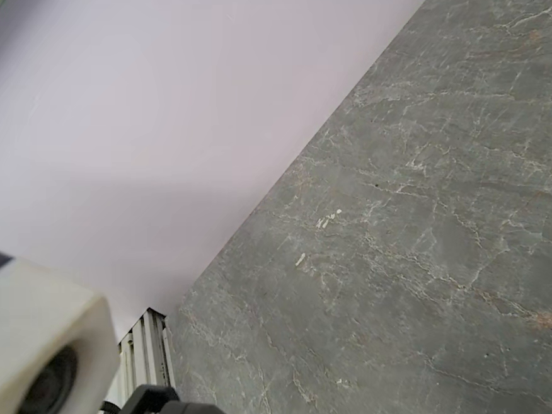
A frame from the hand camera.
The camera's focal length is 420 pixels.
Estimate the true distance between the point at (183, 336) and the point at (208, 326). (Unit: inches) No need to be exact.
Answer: It's about 2 inches.
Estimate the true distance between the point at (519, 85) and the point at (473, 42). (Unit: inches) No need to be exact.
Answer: It's about 4 inches.
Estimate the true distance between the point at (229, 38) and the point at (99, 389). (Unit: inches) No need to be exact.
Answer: It's about 21 inches.
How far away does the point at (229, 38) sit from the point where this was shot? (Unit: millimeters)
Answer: I'd say 580 millimeters.
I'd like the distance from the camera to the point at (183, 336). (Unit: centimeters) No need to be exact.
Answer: Estimated at 59 centimeters.
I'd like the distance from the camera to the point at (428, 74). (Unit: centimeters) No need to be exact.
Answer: About 51 centimeters from the camera.
